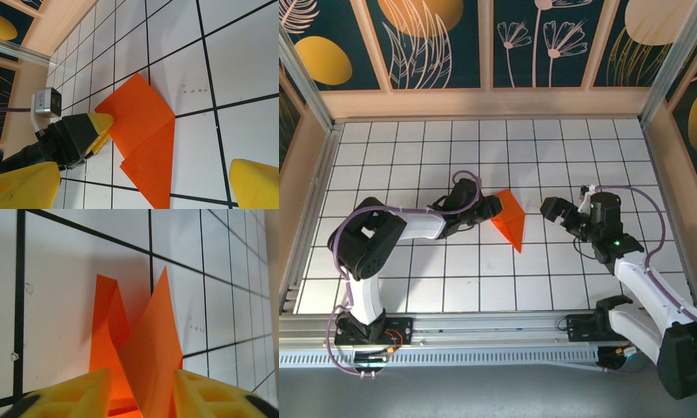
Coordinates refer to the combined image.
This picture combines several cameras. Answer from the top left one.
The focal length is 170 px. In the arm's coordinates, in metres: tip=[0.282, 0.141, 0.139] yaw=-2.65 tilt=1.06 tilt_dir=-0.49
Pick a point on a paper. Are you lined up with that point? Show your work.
Paper: at (144, 130)
Spot straight below the gripper: (230, 167)
Gap right in the image ≈ -0.107 m
Gap up in the image ≈ 0.054 m
Image right, in the arm's axes = (cos(yaw), sin(yaw)) = (cos(-2.65), sin(-2.65)) = (-0.882, -0.472)
Image up, in the arm's axes = (-sin(yaw), cos(yaw)) = (0.472, -0.882)
Move = gap right · image right + gap up · image up = -0.107 · (-0.882, -0.472) + 0.054 · (0.472, -0.882) = (0.120, 0.003) m
Goal = tip + move = (0.282, 0.141) + (0.120, 0.003) = (0.402, 0.144) m
Length of the move = √(0.120² + 0.003²) = 0.120 m
Lined up (within 0.02 m)? 0.120 ≥ 0.02, so no
